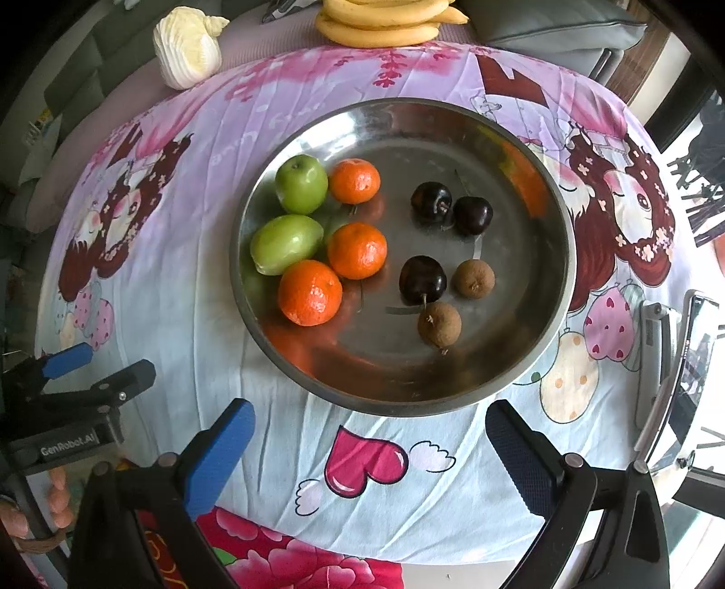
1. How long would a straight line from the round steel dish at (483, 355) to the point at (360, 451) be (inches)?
3.9 in
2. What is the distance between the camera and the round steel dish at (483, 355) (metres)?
0.160 m
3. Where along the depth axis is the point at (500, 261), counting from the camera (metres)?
0.176 m
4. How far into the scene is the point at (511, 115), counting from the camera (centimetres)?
19.6 cm
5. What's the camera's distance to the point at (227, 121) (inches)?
9.3 in
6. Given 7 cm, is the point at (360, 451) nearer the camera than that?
no
